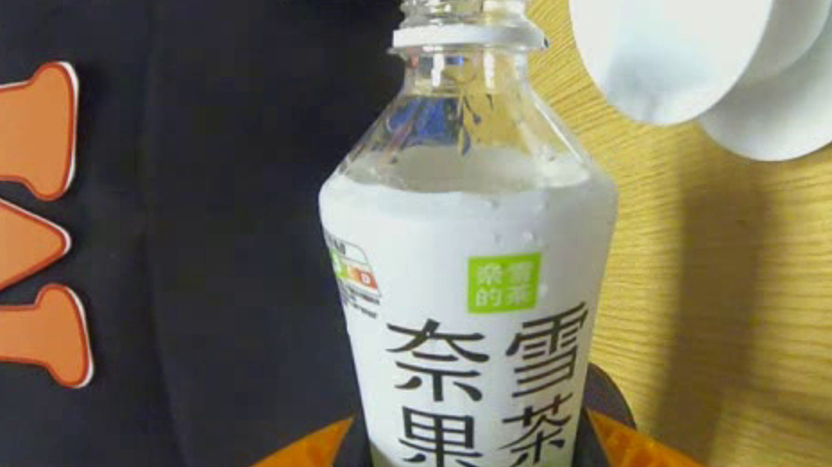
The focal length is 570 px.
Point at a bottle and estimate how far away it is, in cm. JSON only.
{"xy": [467, 197], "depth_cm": 8.7}
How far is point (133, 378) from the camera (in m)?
0.495
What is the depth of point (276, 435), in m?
0.538
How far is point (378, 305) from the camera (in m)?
0.096
